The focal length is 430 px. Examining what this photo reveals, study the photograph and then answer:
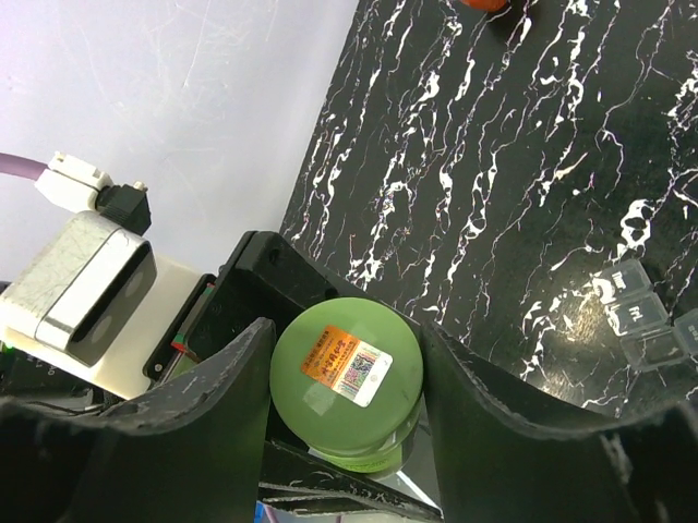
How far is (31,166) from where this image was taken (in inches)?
5.79

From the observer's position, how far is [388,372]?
13.6cm

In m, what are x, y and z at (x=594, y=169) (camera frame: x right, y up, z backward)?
(0.228, 0.091, -0.400)

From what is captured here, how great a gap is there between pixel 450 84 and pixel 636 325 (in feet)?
1.18

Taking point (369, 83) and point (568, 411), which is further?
point (369, 83)

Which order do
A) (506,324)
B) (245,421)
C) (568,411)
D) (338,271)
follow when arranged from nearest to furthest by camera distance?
(568,411), (245,421), (506,324), (338,271)

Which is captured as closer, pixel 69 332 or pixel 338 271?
pixel 69 332

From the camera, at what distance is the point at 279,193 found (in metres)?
0.80

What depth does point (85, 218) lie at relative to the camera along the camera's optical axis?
132 millimetres

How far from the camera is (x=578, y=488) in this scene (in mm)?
51

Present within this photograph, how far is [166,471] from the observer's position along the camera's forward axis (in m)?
0.06

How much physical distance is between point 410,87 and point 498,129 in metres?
0.17

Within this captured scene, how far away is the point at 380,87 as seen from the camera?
64.0 centimetres

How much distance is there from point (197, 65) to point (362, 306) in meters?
0.63

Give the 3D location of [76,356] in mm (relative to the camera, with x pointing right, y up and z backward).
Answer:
(-86, -28, -132)

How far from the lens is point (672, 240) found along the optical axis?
13.68 inches

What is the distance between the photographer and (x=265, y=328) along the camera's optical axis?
0.440ft

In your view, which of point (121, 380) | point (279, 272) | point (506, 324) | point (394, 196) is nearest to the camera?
point (121, 380)

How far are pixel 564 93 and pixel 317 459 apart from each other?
17.02 inches

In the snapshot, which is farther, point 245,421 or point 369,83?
point 369,83

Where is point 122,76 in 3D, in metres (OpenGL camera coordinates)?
(-0.322, 0.265, -0.590)

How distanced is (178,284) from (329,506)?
120 millimetres

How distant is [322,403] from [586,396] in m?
0.33
